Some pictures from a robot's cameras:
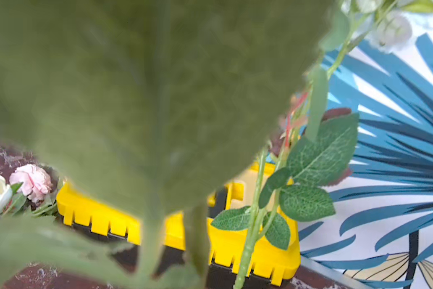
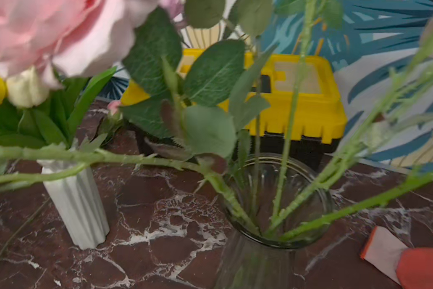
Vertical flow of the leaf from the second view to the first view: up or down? Down.
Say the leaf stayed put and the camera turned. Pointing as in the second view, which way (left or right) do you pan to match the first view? Left.
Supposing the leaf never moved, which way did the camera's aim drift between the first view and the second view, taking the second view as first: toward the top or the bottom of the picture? The top.
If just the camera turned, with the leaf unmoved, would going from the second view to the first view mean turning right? No.
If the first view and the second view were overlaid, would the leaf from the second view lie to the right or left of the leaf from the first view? Left.
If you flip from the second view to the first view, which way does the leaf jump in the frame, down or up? Down.
